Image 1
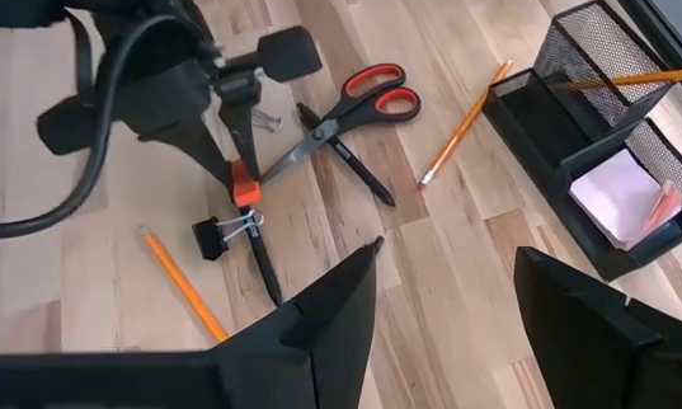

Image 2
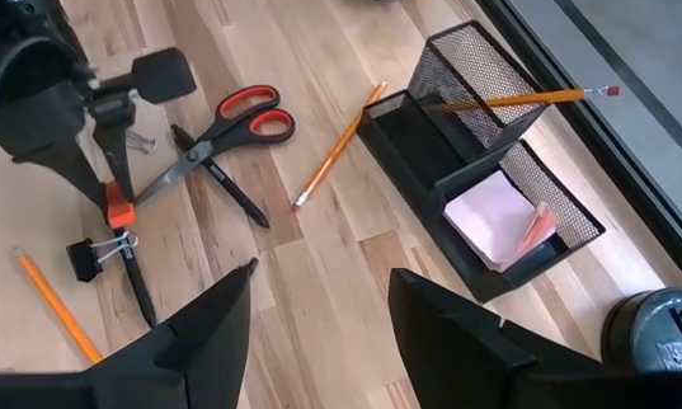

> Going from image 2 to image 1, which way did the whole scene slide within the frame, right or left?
right
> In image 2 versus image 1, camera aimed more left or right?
right
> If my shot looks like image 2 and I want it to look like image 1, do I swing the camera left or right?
left
